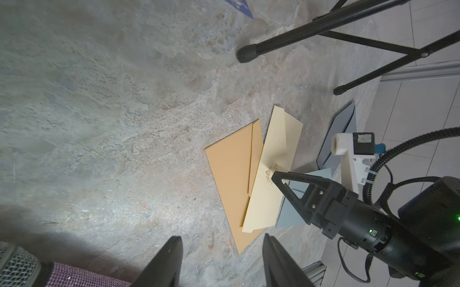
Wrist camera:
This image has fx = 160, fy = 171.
Q: Side offset from my fingertips to the envelope @ column 285, row 127, in m? Roughly is fine. Return JSON. Count left as positive.
A: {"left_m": -0.12}
